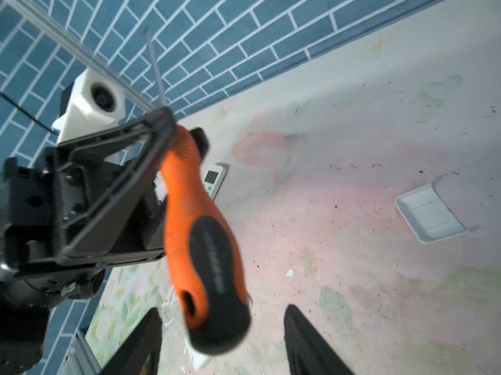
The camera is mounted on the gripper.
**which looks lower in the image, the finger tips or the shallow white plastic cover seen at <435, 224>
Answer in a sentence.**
In the image, the finger tips appear lower than the shallow white plastic cover seen at <435, 224>.

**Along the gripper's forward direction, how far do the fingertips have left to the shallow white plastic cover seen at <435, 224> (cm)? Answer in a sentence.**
Counting only the direction the gripper points, the shallow white plastic cover seen at <435, 224> is ahead of the jaw tips by 11.9cm.

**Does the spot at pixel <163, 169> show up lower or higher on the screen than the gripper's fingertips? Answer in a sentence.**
In the image, the spot at pixel <163, 169> appears higher than the gripper's fingertips.

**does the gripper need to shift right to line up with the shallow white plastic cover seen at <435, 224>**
yes

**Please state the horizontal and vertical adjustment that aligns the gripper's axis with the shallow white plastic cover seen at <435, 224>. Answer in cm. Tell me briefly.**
You'd move 22.4cm to the right and 3.4cm down.

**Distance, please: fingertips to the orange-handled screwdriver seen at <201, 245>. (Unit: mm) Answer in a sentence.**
Right now, the orange-handled screwdriver seen at <201, 245> is 35mm from the gripper tips.

